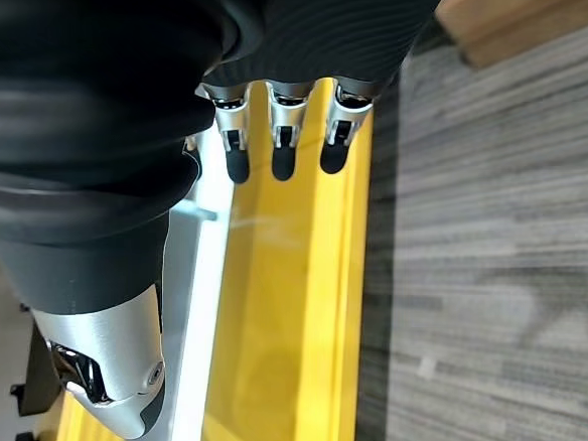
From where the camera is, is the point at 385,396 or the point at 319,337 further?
the point at 385,396

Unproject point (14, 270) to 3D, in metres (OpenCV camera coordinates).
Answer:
(-0.058, 0.010, 0.061)

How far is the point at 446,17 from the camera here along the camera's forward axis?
548 millimetres

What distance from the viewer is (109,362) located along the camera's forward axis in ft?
0.262

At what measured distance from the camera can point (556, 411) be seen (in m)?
0.464

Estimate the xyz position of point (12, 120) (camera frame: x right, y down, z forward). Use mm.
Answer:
(-41, -15, 43)

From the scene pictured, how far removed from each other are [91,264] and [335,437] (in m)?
0.544

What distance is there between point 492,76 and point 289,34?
695 millimetres

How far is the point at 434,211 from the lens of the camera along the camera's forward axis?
2.122 ft

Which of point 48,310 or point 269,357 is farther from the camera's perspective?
point 269,357

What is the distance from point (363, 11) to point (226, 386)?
77.7 cm

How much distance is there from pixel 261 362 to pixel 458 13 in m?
0.711

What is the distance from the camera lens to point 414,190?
2.245ft

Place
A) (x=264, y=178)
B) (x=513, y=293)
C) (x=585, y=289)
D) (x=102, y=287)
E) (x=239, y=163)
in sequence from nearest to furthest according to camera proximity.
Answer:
(x=102, y=287) → (x=239, y=163) → (x=585, y=289) → (x=513, y=293) → (x=264, y=178)

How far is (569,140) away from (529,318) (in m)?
0.284

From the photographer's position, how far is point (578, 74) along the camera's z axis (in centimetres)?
53.6

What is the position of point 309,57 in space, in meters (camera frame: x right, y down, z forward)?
(0.004, -0.046, 0.093)

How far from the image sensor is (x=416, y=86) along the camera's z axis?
2.410ft

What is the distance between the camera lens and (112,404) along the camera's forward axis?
0.087 m

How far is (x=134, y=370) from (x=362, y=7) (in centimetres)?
11.0

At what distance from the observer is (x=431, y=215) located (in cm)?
64.8

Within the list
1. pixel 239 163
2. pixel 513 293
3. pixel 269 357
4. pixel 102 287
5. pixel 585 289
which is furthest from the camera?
pixel 269 357

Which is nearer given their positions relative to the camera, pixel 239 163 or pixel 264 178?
pixel 239 163
